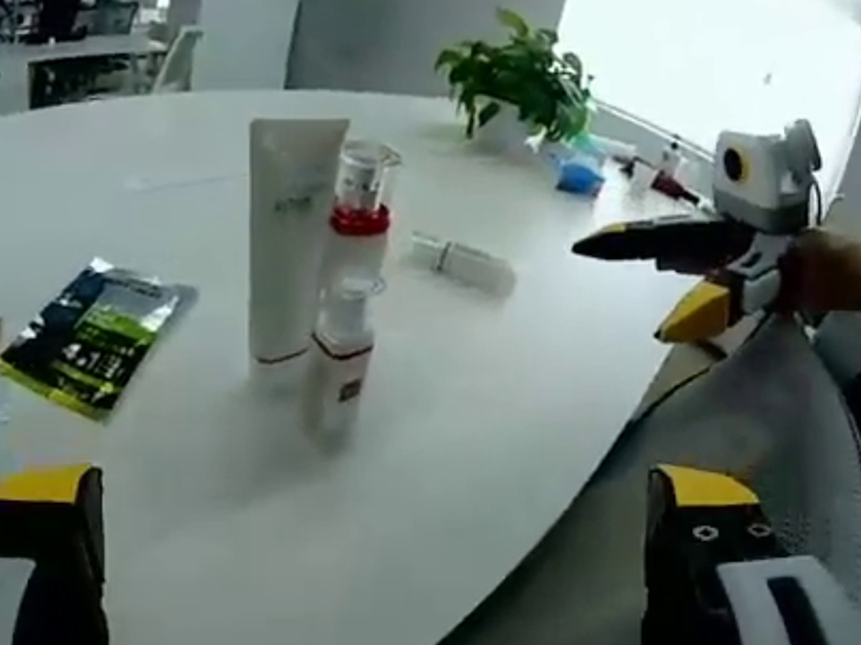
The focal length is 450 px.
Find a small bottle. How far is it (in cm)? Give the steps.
Pixel: (342, 337)
Endpoints: (312, 352), (367, 361)
Size in pixels = sqrt((367 - 312)^2 + (361 - 352)^2) = 56 px
True size ≈ 3.0 cm
Depth = focal length * true size / size in pixels = 450 * 3.0 / 56 = 24.1 cm
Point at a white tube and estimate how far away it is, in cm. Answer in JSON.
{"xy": [295, 154], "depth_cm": 22.2}
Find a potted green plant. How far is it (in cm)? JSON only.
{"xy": [527, 86], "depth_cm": 94.3}
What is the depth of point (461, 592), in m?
0.201
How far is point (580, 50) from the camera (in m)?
2.173
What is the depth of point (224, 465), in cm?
24.6
